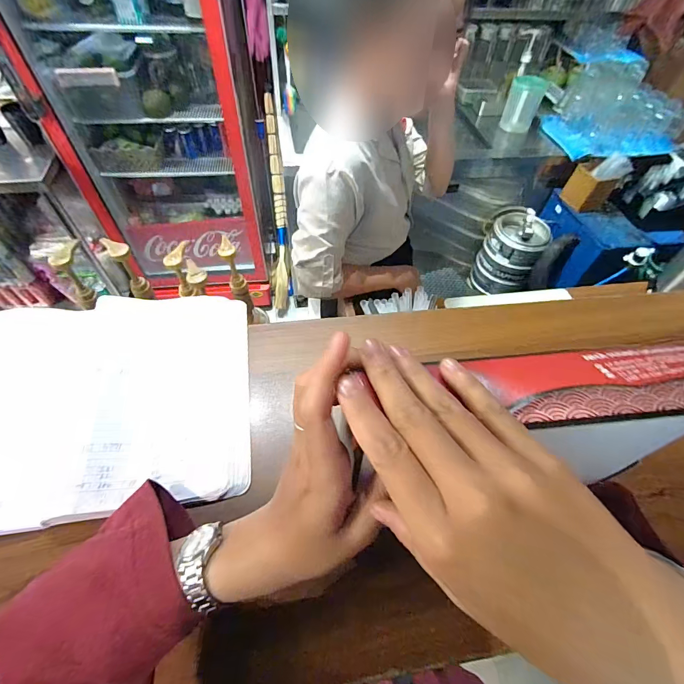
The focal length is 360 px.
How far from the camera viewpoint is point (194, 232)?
164.0 cm

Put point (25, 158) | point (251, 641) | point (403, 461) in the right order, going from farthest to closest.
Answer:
1. point (25, 158)
2. point (251, 641)
3. point (403, 461)

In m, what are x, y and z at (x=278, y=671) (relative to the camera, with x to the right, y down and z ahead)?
(-0.048, 0.248, 0.274)

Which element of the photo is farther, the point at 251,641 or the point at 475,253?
the point at 475,253

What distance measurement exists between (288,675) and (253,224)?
1.531m

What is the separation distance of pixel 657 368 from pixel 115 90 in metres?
1.536

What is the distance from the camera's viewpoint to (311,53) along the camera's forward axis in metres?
0.713

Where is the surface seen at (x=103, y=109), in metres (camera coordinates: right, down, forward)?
(-0.827, -0.805, 1.259)

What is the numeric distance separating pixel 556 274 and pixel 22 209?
2262mm

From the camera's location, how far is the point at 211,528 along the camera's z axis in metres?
0.233

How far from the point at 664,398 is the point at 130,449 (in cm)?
40.9

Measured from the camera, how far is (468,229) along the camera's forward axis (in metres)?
1.675

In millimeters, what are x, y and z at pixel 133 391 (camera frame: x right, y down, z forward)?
(-219, 52, 383)

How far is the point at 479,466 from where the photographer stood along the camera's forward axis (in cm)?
14.1

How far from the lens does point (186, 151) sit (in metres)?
1.465

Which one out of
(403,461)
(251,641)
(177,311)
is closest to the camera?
(403,461)

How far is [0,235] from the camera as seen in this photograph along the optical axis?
4.743ft

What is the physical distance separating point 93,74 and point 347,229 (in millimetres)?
1033

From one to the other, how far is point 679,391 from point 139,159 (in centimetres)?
168.9

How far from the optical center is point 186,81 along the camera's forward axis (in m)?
1.267

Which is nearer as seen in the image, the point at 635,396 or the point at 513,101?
the point at 635,396

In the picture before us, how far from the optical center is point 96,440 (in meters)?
0.339

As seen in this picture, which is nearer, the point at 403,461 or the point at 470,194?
the point at 403,461
